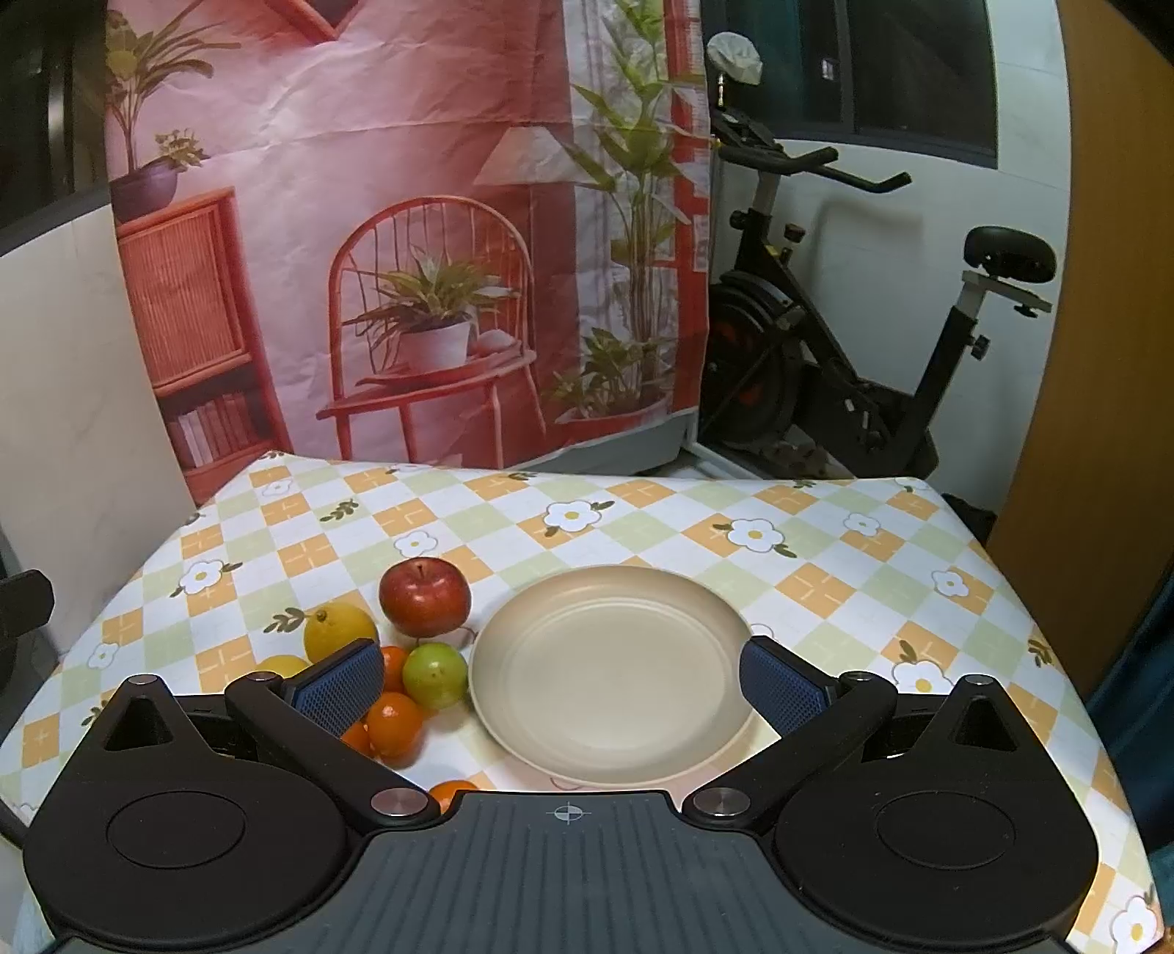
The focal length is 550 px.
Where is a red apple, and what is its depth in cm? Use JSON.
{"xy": [425, 597], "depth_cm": 37.9}
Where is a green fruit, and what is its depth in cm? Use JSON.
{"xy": [434, 667], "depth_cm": 33.2}
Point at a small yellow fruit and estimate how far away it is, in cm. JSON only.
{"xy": [336, 624], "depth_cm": 34.3}
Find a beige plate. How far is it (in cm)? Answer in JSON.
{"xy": [605, 674], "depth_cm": 36.9}
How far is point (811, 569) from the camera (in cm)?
45.1
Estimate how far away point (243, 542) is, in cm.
52.3
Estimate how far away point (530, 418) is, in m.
1.18
